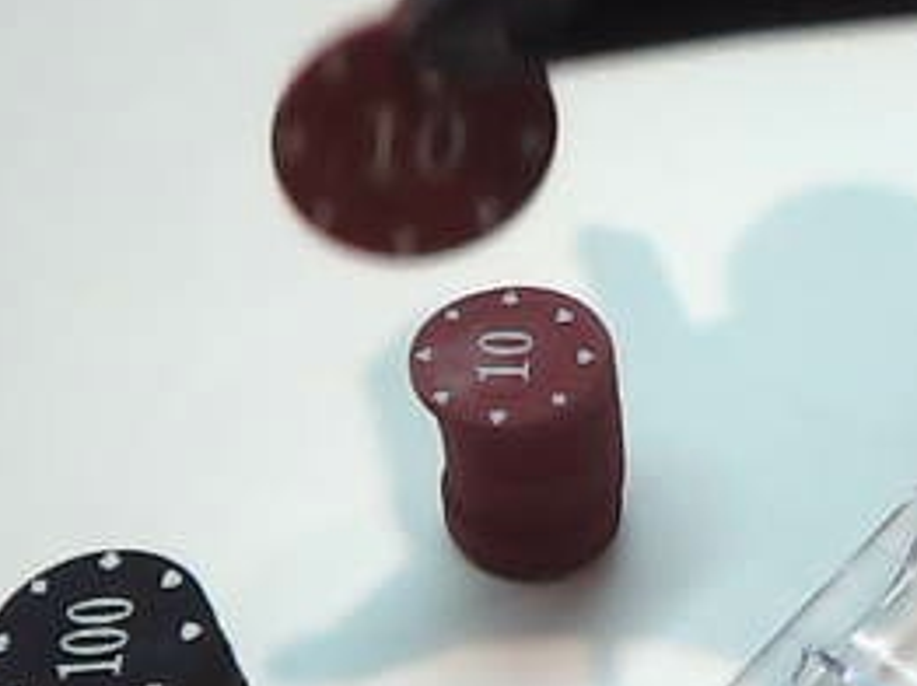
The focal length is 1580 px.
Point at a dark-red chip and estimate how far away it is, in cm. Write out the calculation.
Pixel: (400, 155)
Endpoints: (282, 105), (535, 186)
Apparent span = sqrt((535 - 282)**2 + (186 - 105)**2) = 266 px
Real span ~ 3.7 cm
Distance = focal length * real span / apparent span = 1580 * 3.7 / 266 = 22.0 cm
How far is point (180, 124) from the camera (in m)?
0.45
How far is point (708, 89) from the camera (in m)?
0.46
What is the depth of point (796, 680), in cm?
31.8
